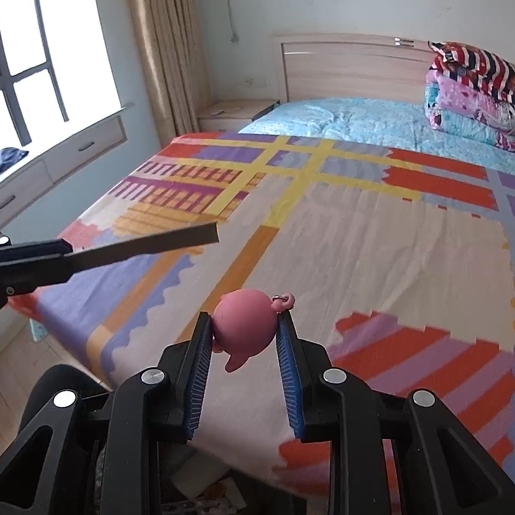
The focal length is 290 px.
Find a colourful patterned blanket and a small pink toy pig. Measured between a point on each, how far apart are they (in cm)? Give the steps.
Colourful patterned blanket: at (369, 246), depth ≈ 29.5 cm
Small pink toy pig: at (248, 329), depth ≈ 10.9 cm
Gap across the image ≈ 13.3 cm
Depth gap = 29.5 − 10.9 = 18.6 cm
Total distance = √(gap across the image² + depth gap²) = √(13.3² + 18.6²) = 22.9 cm
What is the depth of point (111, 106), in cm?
154.1
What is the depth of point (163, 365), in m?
0.086
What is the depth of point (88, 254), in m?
0.145
